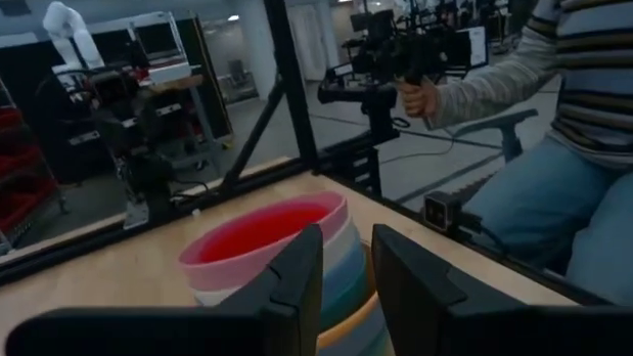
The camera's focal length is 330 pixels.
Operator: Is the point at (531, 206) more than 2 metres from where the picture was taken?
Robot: Nope
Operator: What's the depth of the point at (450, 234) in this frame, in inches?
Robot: 18.0 inches, roughly.
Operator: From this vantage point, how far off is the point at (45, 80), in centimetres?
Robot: That's 285.8 centimetres.
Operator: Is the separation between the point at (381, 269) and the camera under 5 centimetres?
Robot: Nope
